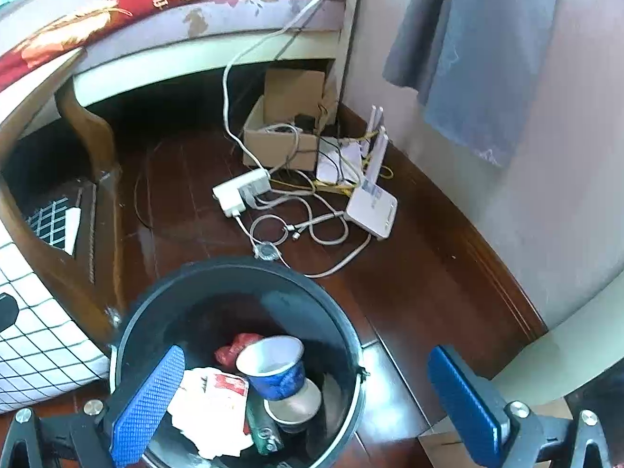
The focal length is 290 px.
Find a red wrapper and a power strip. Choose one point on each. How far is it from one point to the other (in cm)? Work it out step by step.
Red wrapper: pixel (236, 347), depth ≈ 39.3 cm
Power strip: pixel (241, 193), depth ≈ 65.7 cm
Gap in the image plane ≈ 28.5 cm
Depth gap = 65.7 - 39.3 = 26.4 cm
Total distance = √(gap in the image plane² + depth gap²) = √(28.5² + 26.4²) = 38.8 cm
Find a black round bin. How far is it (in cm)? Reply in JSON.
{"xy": [236, 273], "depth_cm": 31.5}
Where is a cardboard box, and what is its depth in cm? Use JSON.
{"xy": [288, 124], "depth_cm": 82.7}
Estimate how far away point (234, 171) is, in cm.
76.8
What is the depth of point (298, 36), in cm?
65.8
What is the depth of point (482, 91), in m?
0.306
